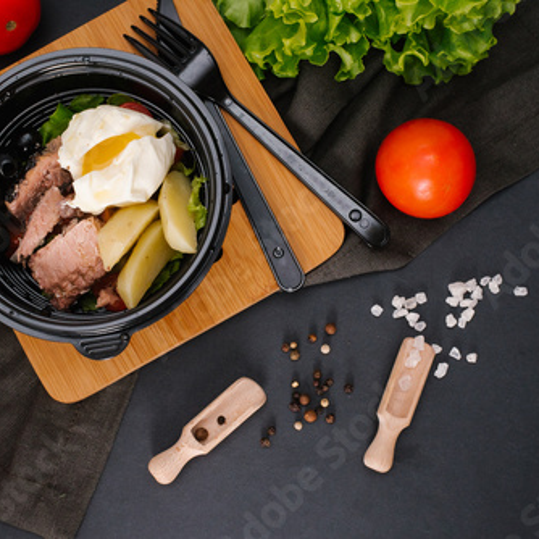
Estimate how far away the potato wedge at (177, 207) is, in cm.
85.6
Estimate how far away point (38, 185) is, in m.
0.881
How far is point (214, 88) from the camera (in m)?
0.924
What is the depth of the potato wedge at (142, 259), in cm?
86.1
